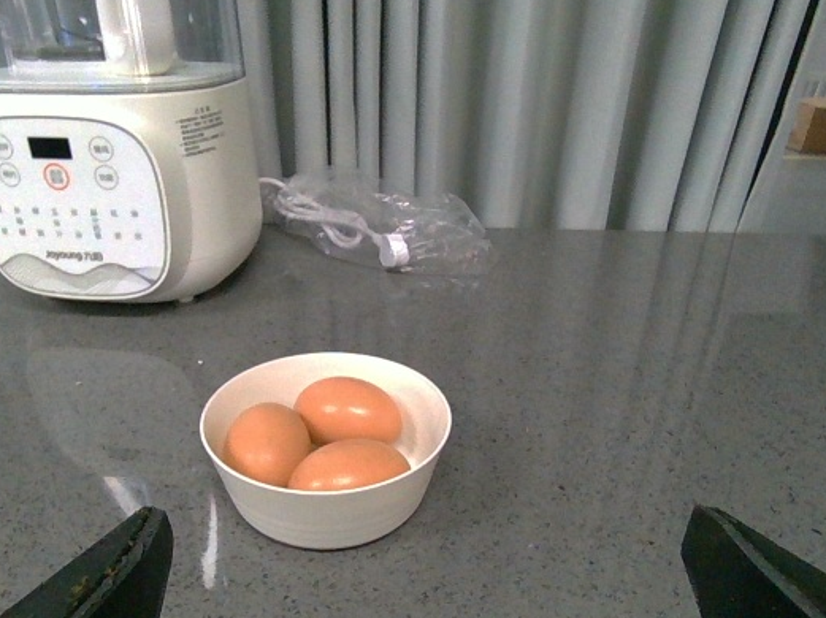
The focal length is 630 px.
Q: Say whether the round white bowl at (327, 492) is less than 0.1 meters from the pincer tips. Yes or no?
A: no
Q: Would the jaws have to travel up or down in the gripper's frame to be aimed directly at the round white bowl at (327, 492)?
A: down
